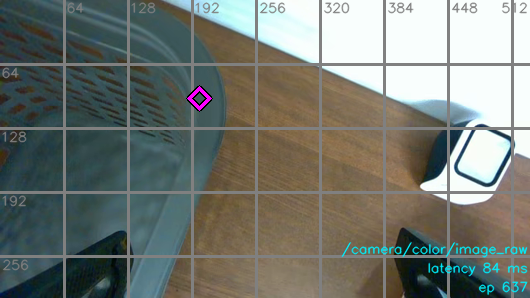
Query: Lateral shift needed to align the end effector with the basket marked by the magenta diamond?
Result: 3.9 centimetres to the left
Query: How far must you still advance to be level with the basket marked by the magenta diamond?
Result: about 8.6 centimetres
